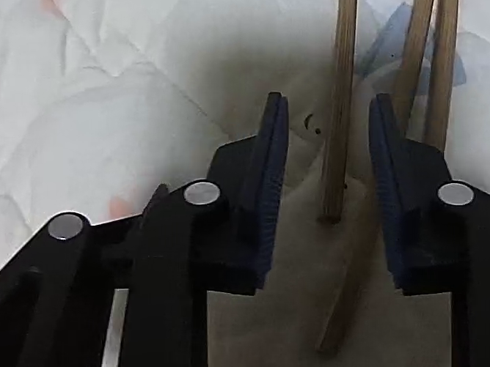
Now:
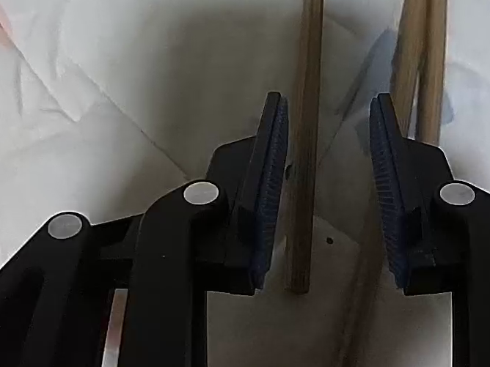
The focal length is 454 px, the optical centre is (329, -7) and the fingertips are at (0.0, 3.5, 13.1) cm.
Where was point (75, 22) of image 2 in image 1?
out of view
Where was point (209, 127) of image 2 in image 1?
[238, 82]
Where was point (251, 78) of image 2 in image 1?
[281, 42]
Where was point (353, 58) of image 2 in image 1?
[372, 26]
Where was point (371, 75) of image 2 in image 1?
[387, 41]
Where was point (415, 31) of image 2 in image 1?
[428, 4]
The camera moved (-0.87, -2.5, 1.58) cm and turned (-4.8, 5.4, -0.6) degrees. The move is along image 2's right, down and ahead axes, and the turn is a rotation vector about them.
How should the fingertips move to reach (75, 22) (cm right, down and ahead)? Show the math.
Match in image 1: out of view, so can't triangulate
Depth ~ 14.8 cm
Right of the camera ~ -9.3 cm
Down from the camera ~ 1.1 cm
From the fingertips = (right, down, depth) - fingertips = (-9.3, 1.1, 14.8) - (0.0, 3.5, 13.1) = (-9.3, -2.4, 1.7) cm
Would the fingertips close on that exact spot? no
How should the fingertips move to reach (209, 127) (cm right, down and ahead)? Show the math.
Match in image 1: (238, 82)
Lens distortion: significant, but it mostly cancels in the depth
With the camera's turn undone = (238, 82) rotated by (4.8, -5.4, 0.6) degrees = (193, 43)
Disparity in y = 43 - 127 = -84 px
Pixels from centre = 43 - (-7) = 50 px
Depth = (focal length * move down - pixels from centre * move ahead) / disparity = (454 * (-2.5) - 50 * 1.58) / (-84) = (-1135 - 79) / (-84) = -1214 / (-84) = 14.5 cm
Right of the camera ~ -4.1 cm
Down from the camera ~ 4.5 cm
From the fingertips = (right, down, depth) - fingertips = (-4.1, 4.5, 14.5) - (0.0, 3.5, 13.1) = (-4.1, 1.0, 1.4) cm
Would the fingertips close on that exact spot? maybe
